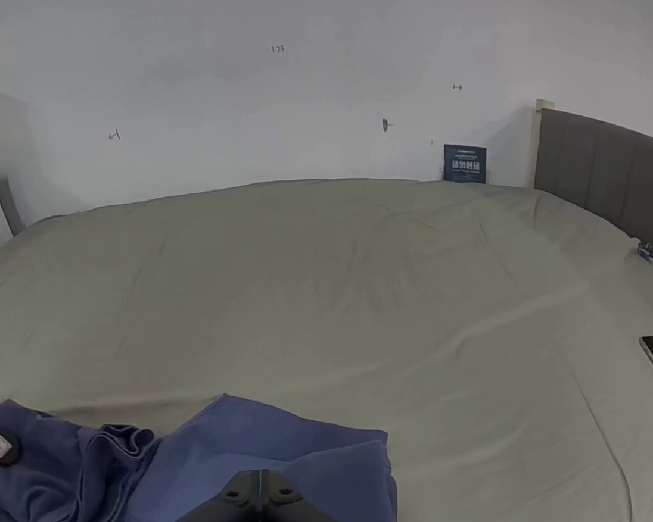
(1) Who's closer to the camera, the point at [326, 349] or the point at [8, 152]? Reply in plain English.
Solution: The nearer one is the point at [326, 349].
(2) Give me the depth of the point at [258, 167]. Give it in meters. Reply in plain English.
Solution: It's roughly 1.185 meters from the lens.
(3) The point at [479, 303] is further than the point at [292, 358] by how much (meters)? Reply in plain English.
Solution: That's about 0.096 meters.
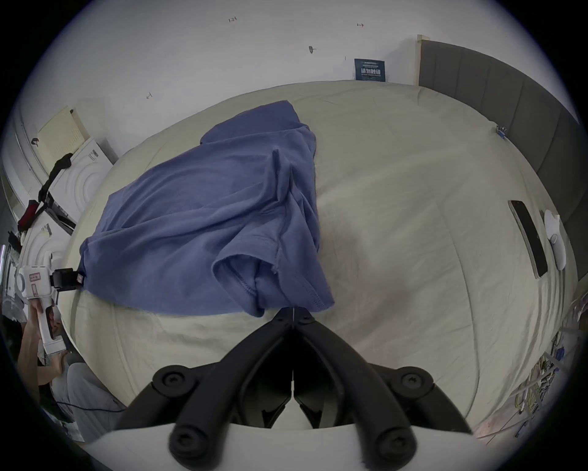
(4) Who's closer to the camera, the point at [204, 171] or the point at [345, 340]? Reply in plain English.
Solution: The nearer one is the point at [345, 340].
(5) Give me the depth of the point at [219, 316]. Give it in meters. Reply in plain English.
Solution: It's roughly 0.142 meters from the lens.
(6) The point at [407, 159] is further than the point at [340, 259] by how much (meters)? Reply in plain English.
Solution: That's about 0.052 meters.
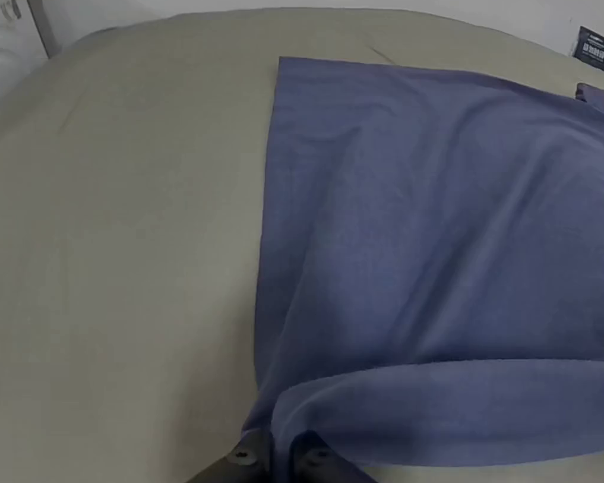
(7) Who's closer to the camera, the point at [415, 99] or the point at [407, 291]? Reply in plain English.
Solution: The nearer one is the point at [407, 291].
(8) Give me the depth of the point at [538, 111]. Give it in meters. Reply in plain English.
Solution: It's roughly 0.336 meters from the lens.
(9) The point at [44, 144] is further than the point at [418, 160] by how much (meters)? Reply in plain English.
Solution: That's about 0.068 meters.
